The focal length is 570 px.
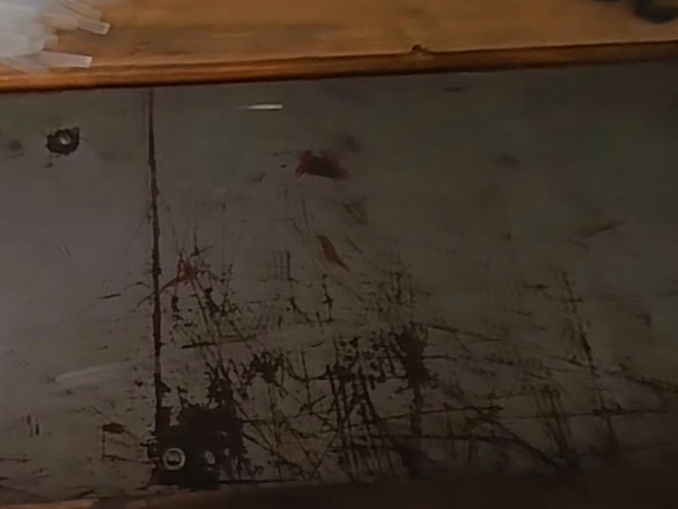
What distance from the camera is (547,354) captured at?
0.345 metres

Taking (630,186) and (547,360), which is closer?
(547,360)

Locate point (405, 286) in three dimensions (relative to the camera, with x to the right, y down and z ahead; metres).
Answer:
(0.036, 0.020, 0.347)

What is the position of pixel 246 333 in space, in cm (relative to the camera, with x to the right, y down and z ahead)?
(-5.3, 4.5, 31.5)

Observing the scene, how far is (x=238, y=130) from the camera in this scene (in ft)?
1.238

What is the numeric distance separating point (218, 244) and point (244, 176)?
52 mm

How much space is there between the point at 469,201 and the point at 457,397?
0.124 meters

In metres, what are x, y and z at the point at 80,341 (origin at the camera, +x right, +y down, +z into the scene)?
(-0.143, 0.048, 0.294)

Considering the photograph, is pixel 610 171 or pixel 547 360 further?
pixel 610 171

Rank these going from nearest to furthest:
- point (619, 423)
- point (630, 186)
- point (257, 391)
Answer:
point (257, 391) → point (619, 423) → point (630, 186)

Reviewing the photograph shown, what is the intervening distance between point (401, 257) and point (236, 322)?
4.23 inches

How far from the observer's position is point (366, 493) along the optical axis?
0.783 feet

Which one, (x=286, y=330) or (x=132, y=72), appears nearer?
(x=286, y=330)

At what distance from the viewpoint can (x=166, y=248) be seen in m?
0.330

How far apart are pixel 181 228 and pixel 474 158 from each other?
192 millimetres

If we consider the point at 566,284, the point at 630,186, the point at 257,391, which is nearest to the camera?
the point at 257,391

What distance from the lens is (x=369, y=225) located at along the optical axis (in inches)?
14.30

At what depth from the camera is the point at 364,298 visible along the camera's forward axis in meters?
0.339

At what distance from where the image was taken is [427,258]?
35.7 centimetres

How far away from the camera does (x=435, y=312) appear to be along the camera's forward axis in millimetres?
343

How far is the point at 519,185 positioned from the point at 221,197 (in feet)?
0.612

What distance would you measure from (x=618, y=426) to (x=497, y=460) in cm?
7.1

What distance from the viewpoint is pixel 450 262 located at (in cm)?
35.9
